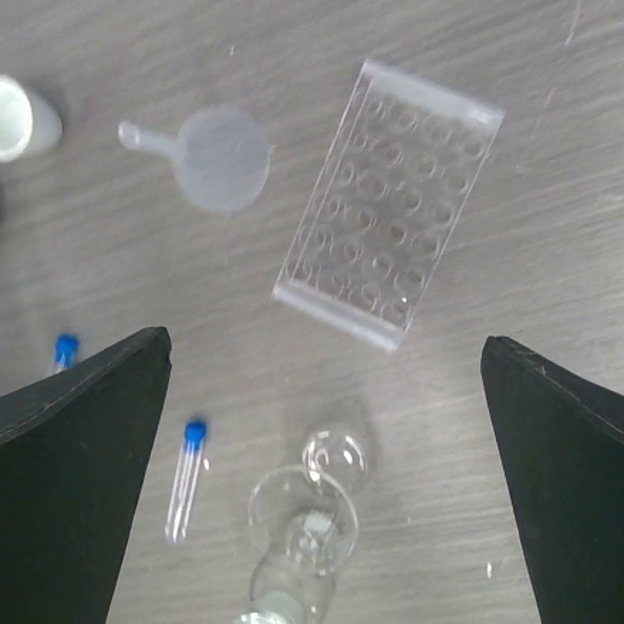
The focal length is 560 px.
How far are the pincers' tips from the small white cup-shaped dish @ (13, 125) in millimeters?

approximately 299 mm

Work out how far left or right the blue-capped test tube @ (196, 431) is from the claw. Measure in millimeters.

84 mm left

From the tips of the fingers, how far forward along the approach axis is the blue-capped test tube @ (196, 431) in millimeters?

approximately 71 mm

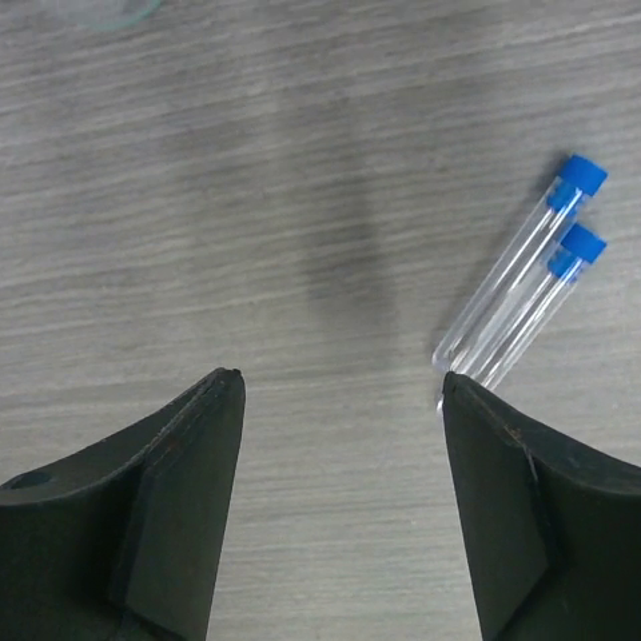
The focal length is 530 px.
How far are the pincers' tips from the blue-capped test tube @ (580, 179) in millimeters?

approximately 95 mm

